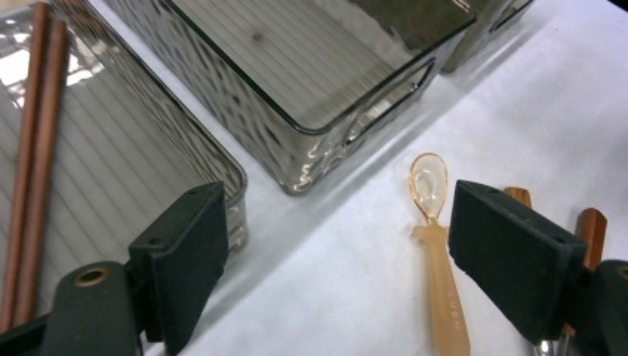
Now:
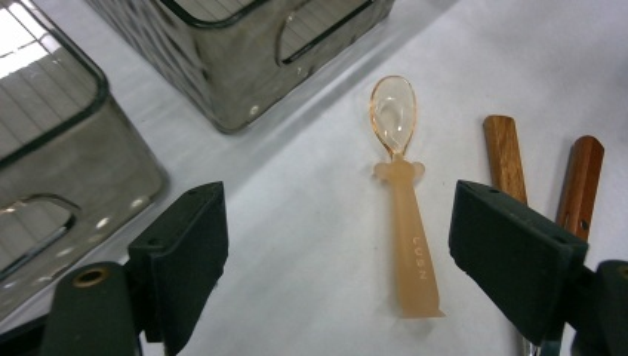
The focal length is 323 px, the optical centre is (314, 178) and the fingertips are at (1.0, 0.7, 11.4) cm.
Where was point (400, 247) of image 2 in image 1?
[436, 299]
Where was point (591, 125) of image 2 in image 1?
[595, 197]
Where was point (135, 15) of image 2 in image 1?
[236, 106]
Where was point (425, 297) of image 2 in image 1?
[458, 344]
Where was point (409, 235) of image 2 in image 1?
[444, 289]
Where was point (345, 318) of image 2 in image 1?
out of view
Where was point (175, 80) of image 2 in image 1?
[254, 150]
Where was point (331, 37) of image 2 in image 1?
[380, 121]
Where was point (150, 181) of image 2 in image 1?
[239, 236]
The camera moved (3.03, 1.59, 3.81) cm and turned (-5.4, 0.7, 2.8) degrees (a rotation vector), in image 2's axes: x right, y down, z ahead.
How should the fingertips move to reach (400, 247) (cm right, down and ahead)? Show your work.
Same point in image 1: (436, 299)
Lens distortion: small
Without the rotation = (436, 299) rotated by (5.4, -0.7, -2.8) degrees = (433, 259)
Disparity in x = 433 − 400 = 33 px
Pixels from centre = 433 − 314 = 119 px
Depth = (focal length × move right − pixels from centre × move ahead) / disparity = (323 × 3.03 − 119 × 3.81) / 33 = (978.69 − 453.39) / 33 = 525.3 / 33 = 15.9 cm
Right of the camera = (x − centre x) × depth / focal length = (400 − 314) × 15.9 / 323 = 4.2 cm
Down from the camera = (y − centre y) × depth / focal length = (247 − 178) × 15.9 / 323 = 3.4 cm
From the fingertips = (right, down, depth) − fingertips = (4.2, 3.4, 15.9) − (1.0, 0.7, 11.4) = (3.2, 2.7, 4.5) cm
Between the fingers? no
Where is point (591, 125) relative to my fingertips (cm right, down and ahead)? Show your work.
Same point in image 1: (595, 197)
Lens distortion: small
Without the rotation = (595, 197) rotated by (5.4, -0.7, -2.8) degrees = (588, 153)
Disparity in y = 153 − 125 = 28 px
Pixels from centre = 153 − 178 = -25 px
Depth = (focal length × move down − pixels from centre × move ahead) / disparity = (323 × 1.59 − (-25) × 3.81) / 28 = (513.57 − (-95.25)) / 28 = 608.82 / 28 = 21.7 cm
Right of the camera ≈ 18.9 cm
Down from the camera ≈ -3.6 cm
From the fingertips = (right, down, depth) − fingertips = (18.9, -3.6, 21.7) − (1.0, 0.7, 11.4) = (17.9, -4.3, 10.3) cm
Between the fingers? no
